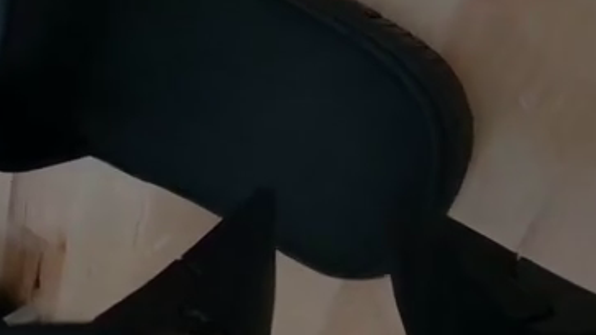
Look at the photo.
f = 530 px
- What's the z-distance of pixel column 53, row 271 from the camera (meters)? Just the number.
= 0.286
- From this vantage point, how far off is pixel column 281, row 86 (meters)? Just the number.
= 0.170
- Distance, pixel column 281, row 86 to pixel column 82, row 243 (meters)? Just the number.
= 0.158
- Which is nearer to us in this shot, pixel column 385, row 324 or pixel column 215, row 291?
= pixel column 215, row 291
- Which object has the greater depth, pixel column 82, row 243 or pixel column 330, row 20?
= pixel column 82, row 243
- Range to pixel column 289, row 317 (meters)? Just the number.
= 0.223
